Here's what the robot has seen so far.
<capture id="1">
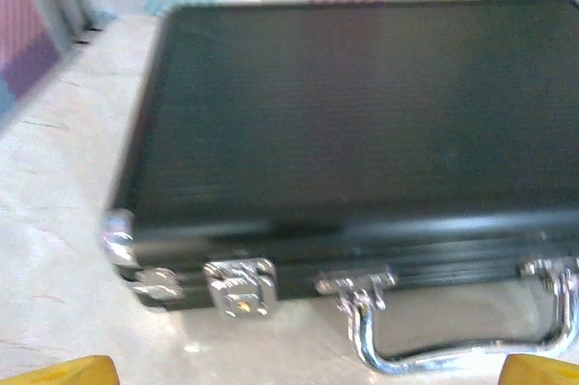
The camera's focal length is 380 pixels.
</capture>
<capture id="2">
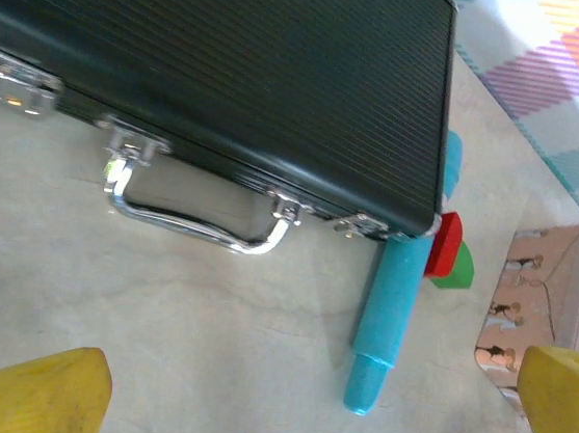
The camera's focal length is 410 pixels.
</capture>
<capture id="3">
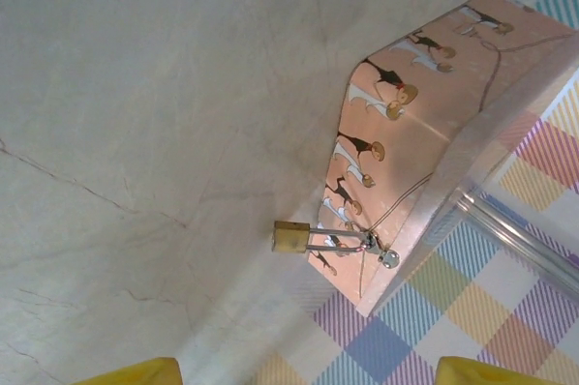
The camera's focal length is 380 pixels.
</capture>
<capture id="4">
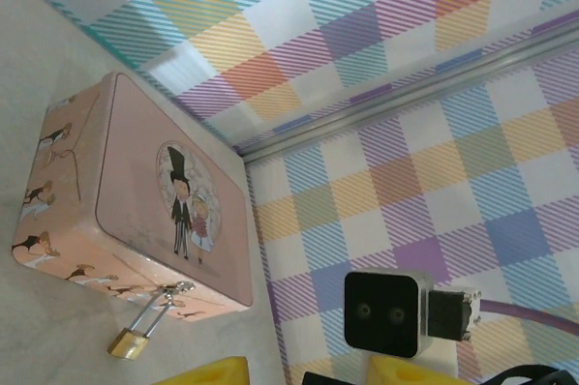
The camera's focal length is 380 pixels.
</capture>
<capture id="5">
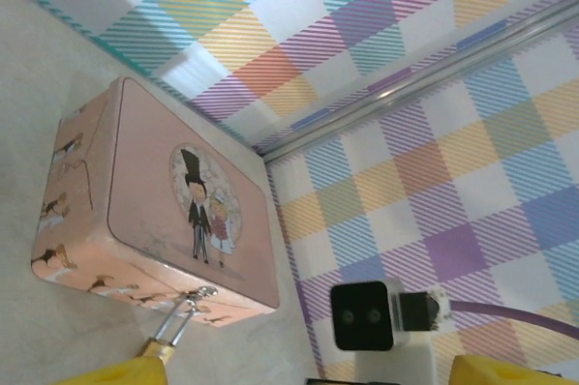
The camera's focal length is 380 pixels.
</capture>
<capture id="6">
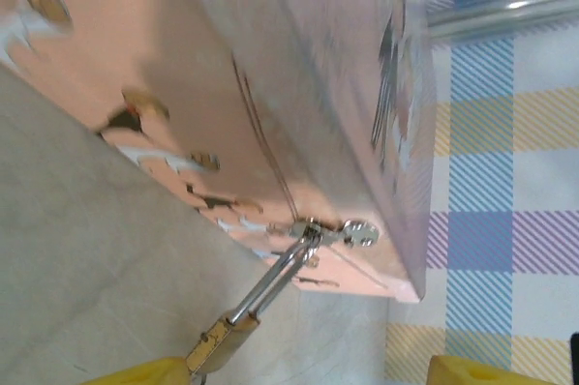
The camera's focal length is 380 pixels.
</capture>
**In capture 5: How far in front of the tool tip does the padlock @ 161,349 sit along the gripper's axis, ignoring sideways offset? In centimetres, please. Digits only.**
20.0

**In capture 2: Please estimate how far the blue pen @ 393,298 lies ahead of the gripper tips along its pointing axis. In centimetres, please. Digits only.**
16.9

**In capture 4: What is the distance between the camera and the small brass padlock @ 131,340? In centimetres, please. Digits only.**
35.5

